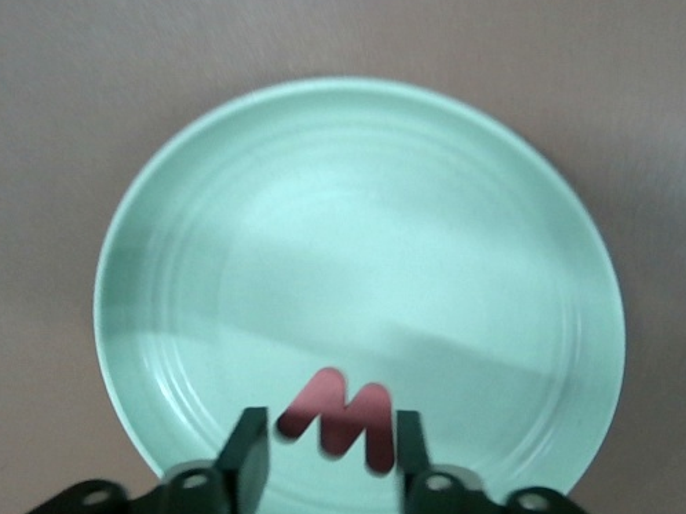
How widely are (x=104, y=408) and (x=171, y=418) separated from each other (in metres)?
0.045

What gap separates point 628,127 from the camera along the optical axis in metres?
0.189

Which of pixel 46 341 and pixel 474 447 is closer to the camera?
pixel 474 447

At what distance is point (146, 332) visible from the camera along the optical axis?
0.748ft

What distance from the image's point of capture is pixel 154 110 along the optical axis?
0.706 ft

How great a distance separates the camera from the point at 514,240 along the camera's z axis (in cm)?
19.9

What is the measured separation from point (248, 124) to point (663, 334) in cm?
18.0

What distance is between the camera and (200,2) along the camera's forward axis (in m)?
0.201

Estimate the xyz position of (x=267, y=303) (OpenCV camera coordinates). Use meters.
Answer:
(-0.031, 0.020, 0.225)

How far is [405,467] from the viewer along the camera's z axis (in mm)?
127

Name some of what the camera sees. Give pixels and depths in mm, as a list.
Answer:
- green plate (360, 234): 211 mm

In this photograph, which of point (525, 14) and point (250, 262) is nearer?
point (525, 14)

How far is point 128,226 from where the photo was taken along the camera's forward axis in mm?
204

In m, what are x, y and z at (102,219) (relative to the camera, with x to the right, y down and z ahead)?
(-0.103, -0.016, 0.232)

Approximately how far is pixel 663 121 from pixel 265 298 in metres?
0.167

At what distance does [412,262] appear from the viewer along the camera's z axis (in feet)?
0.691

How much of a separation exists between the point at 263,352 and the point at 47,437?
127 mm
